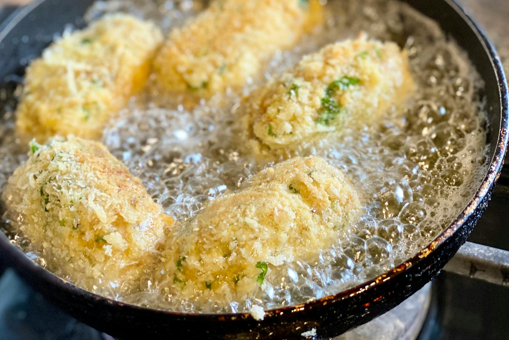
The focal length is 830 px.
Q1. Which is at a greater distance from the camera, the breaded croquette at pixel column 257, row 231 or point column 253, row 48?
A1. point column 253, row 48

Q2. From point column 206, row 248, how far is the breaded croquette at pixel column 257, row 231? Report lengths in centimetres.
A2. 2.2 cm

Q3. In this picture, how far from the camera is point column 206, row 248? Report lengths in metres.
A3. 0.339 m

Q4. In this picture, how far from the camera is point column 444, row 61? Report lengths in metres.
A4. 0.421 m

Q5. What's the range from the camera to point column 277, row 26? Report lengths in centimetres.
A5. 44.5 cm

